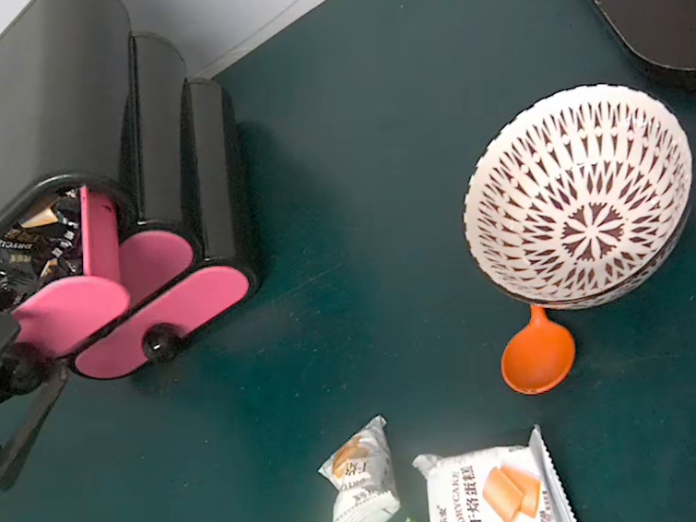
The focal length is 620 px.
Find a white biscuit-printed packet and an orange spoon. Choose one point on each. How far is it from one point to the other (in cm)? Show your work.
White biscuit-printed packet: pixel (497, 492), depth ≈ 33.9 cm
Orange spoon: pixel (539, 353), depth ≈ 35.6 cm
Gap in the image plane ≈ 7.5 cm
Depth gap = 35.6 - 33.9 = 1.7 cm
Total distance = sqrt(gap in the image plane^2 + depth gap^2) = sqrt(7.5^2 + 1.7^2) = 7.7 cm
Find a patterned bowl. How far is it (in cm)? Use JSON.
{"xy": [576, 203], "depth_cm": 35.8}
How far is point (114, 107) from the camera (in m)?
0.43
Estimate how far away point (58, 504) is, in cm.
55.5
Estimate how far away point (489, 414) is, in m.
0.36
